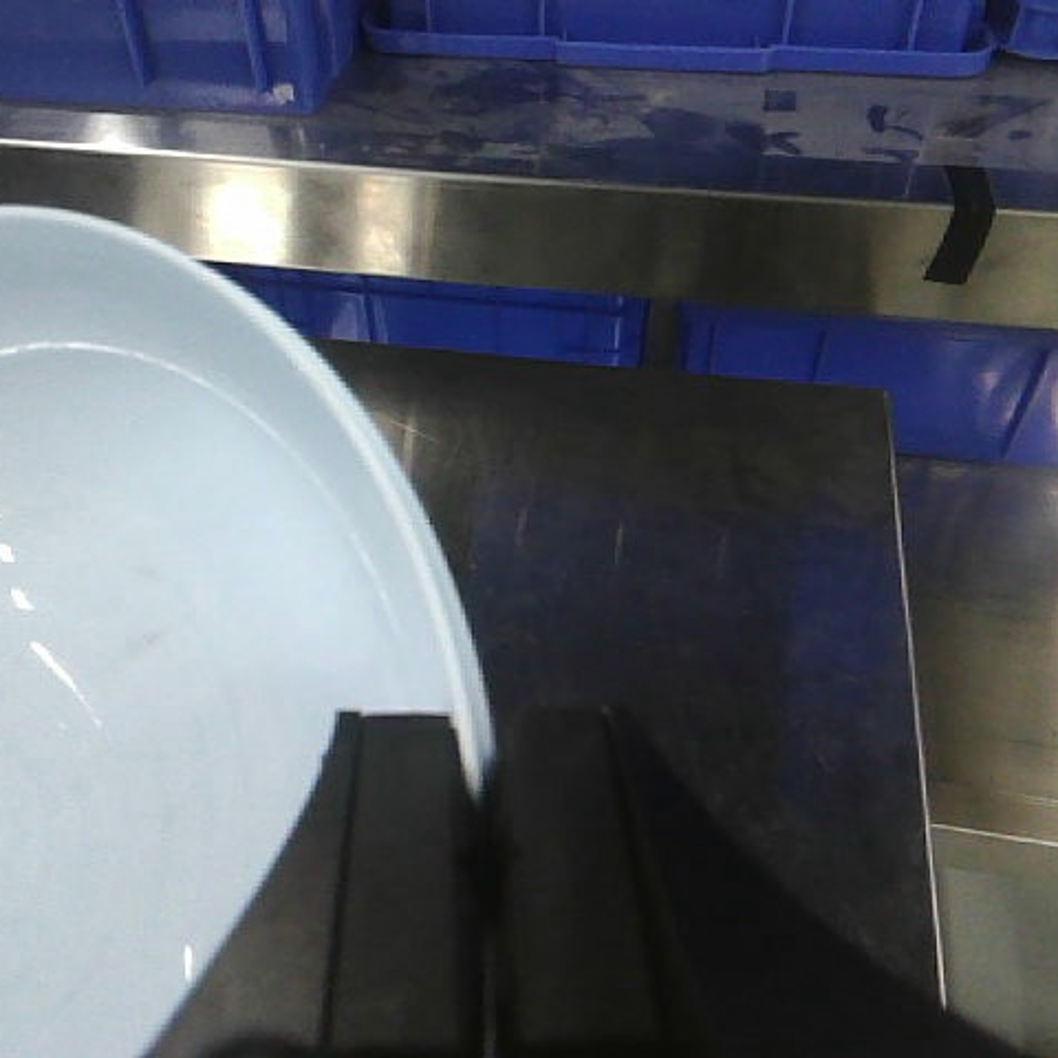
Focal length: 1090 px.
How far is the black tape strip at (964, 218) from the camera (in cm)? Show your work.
Real size ≈ 5.6 cm
Edges: (951, 283), (975, 169)
Apparent size = sqrt((975 - 951)^2 + (283 - 169)^2) = 116 px
Depth = focal length * real size / apparent size = 1090 * 5.6 / 116 = 52.6 cm
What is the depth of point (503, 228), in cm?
53.1
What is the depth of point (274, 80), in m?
0.59
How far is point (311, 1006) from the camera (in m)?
0.07
